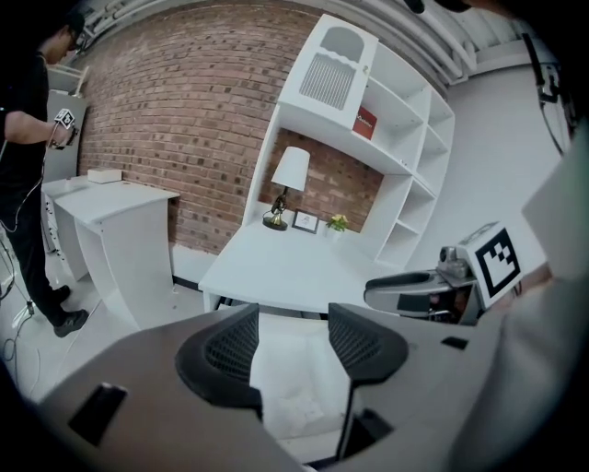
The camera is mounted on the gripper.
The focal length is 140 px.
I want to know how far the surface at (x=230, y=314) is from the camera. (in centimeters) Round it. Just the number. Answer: 7
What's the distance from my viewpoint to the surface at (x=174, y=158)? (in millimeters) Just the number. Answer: 667
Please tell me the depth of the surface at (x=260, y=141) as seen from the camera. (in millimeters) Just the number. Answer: 706
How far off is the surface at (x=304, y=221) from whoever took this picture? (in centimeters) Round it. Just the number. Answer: 80
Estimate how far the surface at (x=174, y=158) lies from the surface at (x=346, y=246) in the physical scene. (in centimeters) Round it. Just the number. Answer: 122
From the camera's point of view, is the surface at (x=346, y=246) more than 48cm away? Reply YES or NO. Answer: YES
